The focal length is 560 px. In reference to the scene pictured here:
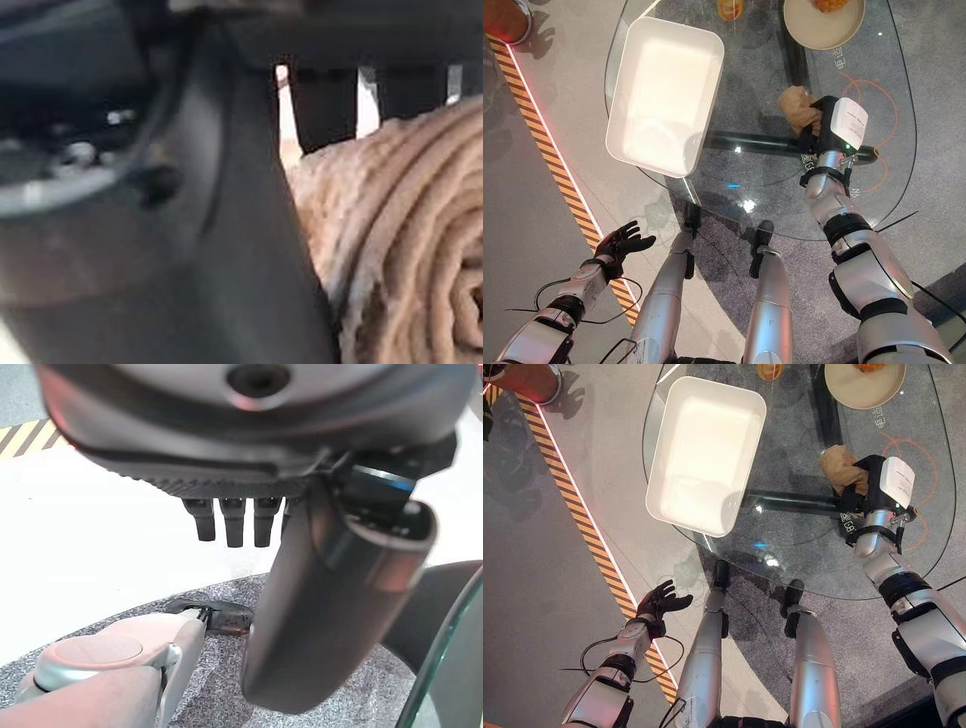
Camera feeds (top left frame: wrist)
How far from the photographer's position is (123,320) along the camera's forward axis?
0.206 feet

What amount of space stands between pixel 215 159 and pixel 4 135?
2.3cm

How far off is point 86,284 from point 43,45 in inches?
0.94

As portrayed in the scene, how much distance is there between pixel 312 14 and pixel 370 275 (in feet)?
0.121

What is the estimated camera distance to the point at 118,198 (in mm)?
56

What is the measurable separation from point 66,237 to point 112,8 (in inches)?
0.88

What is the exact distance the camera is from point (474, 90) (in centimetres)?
8.8

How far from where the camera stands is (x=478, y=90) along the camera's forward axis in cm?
8.8

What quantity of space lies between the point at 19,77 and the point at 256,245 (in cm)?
2.9

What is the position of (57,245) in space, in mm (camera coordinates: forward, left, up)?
(58, 17, -6)

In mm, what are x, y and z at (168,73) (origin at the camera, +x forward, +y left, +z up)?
(60, 7, 11)

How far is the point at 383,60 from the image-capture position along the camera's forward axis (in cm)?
6.7

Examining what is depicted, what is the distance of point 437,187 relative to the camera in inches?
3.00

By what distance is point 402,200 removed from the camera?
0.077m

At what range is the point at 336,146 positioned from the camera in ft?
0.312

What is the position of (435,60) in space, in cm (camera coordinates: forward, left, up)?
(6.7, -2.3, 1.5)

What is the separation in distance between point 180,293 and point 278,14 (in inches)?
1.23

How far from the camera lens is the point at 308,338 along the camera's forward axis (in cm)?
7.5
